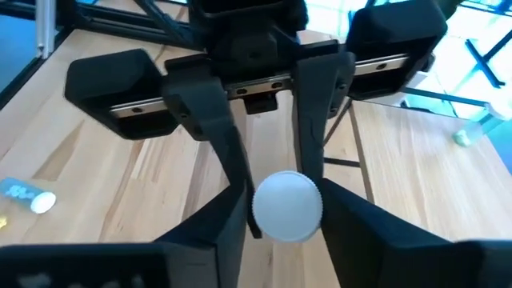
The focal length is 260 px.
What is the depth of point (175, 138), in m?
0.439
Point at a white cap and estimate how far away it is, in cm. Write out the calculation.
Pixel: (286, 200)
Edges: (287, 171), (287, 242)
Span in pixels = 242 - 171 = 71 px
Actual span ≈ 2.6 cm
Distance = focal length * actual span / span in pixels = 260 * 2.6 / 71 = 9.5 cm
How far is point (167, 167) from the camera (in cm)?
40.5
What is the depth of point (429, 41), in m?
0.133
